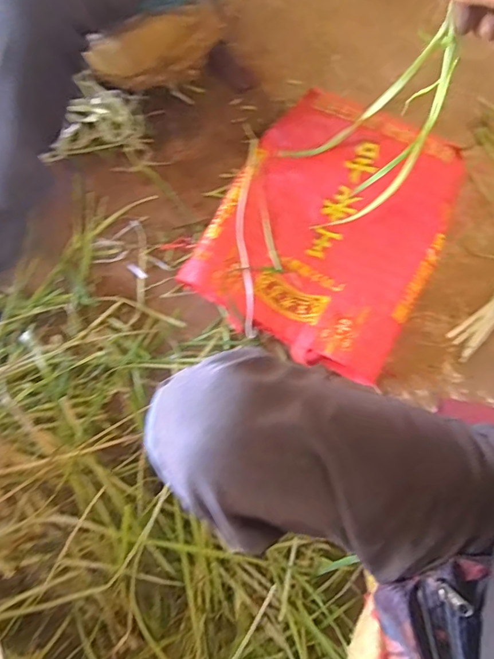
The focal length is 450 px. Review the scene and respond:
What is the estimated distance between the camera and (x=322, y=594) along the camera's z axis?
635mm

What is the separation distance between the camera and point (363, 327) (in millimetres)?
688

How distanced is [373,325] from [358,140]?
0.294 metres

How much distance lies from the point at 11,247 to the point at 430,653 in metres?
0.831

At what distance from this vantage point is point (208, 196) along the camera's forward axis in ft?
2.790

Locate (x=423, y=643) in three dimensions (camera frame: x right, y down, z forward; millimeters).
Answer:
(142, 253, 363)

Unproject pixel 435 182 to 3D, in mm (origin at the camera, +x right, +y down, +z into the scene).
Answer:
(290, -226, 694)

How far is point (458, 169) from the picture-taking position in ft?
2.320

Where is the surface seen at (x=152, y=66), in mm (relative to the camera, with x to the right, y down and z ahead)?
(-161, -450, 771)

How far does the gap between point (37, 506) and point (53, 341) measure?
0.267 metres

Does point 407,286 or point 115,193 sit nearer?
point 407,286

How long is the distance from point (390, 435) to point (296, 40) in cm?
95.4

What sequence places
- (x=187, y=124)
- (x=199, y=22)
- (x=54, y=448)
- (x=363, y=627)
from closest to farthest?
1. (x=363, y=627)
2. (x=54, y=448)
3. (x=199, y=22)
4. (x=187, y=124)

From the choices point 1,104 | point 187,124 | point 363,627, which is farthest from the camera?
point 187,124

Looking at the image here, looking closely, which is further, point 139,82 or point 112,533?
point 139,82

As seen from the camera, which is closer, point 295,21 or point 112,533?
point 112,533

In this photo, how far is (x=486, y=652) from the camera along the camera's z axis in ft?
1.081

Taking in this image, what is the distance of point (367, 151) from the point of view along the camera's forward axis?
2.327 ft

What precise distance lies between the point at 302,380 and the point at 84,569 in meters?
0.485

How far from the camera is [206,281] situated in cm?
73.1

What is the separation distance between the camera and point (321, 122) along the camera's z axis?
73.2 centimetres

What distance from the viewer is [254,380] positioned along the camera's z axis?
0.276m

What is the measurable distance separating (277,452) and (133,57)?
2.407 feet
